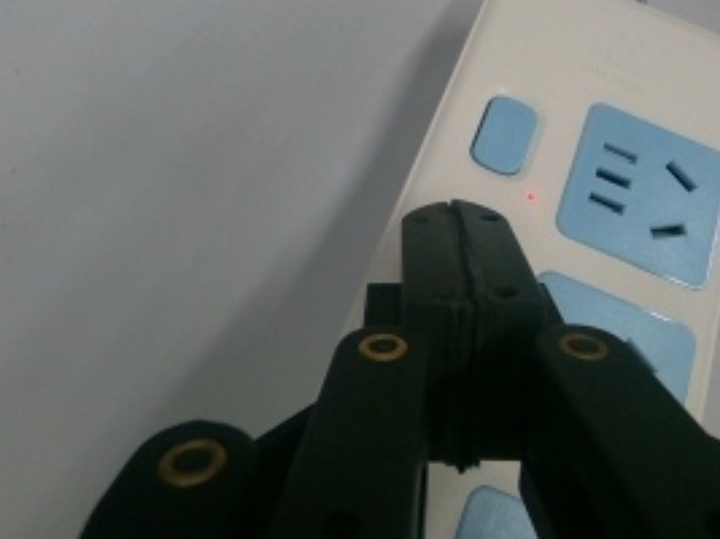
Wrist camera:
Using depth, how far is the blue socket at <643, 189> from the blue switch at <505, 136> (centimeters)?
3.2 cm
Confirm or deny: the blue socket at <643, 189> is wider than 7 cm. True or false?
False
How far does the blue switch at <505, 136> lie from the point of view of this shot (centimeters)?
12.8 cm
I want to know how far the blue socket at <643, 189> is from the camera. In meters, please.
0.127 m
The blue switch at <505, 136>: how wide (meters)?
0.012 m
